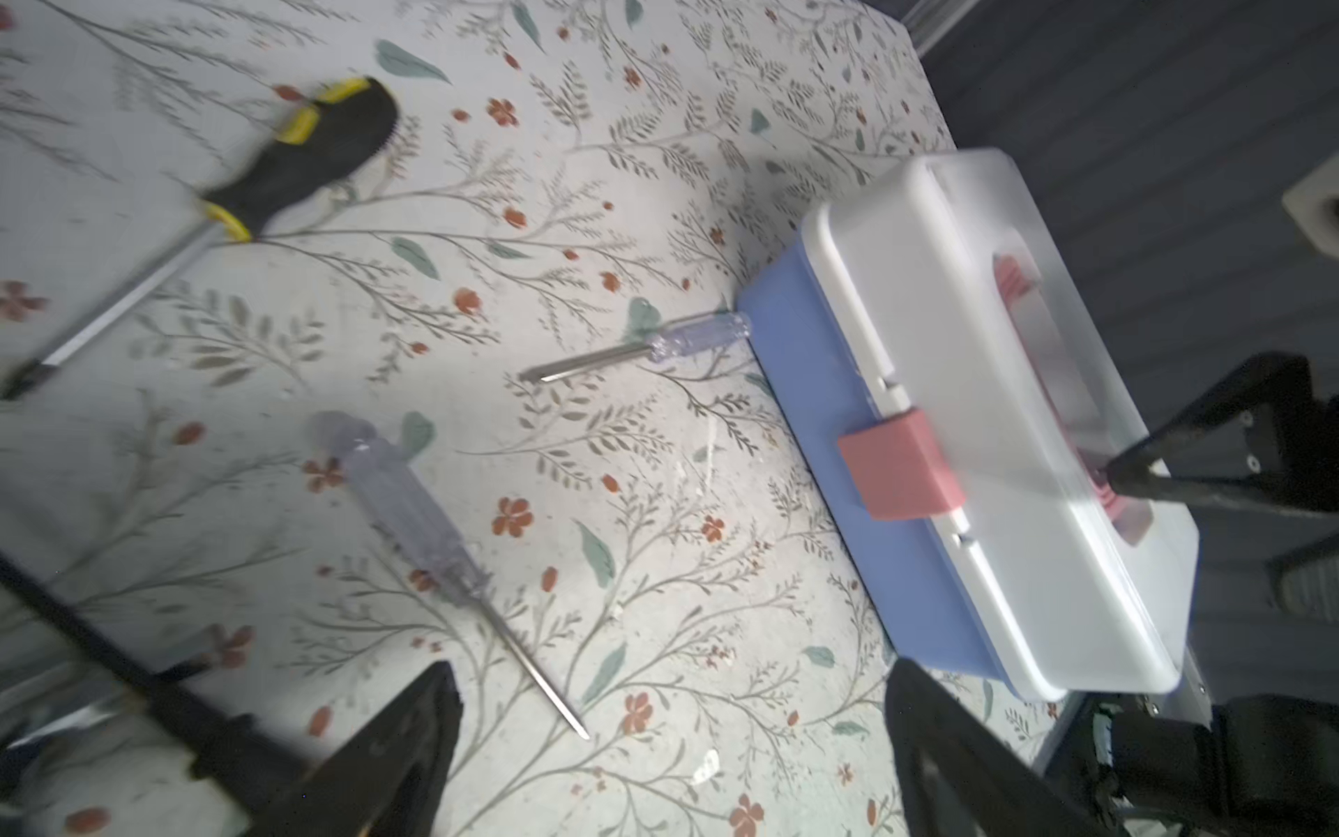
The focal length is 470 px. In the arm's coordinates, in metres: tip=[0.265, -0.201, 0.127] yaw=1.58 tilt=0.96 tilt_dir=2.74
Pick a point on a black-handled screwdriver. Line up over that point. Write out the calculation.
Black-handled screwdriver: at (341, 126)
Going straight down, the gripper lands at: (524, 659)
Gap right in the image ≈ -0.097 m
Gap up in the image ≈ 0.180 m
Image right, in the arm's axes = (cos(yaw), sin(yaw)) = (cos(1.58), sin(1.58)) = (-0.009, 1.000)
Image up, in the arm's axes = (-sin(yaw), cos(yaw)) = (-1.000, -0.009)
Move = gap right × image right + gap up × image up = -0.097 × (-0.009, 1.000) + 0.180 × (-1.000, -0.009) = (-0.179, -0.099) m
Goal = tip + move = (0.265, -0.201) + (-0.179, -0.099) = (0.086, -0.300) m
Distance to move = √((-0.179)² + (-0.099)²) = 0.205 m
Lined up before the move (within 0.02 m)? 0.205 ≥ 0.02, so no
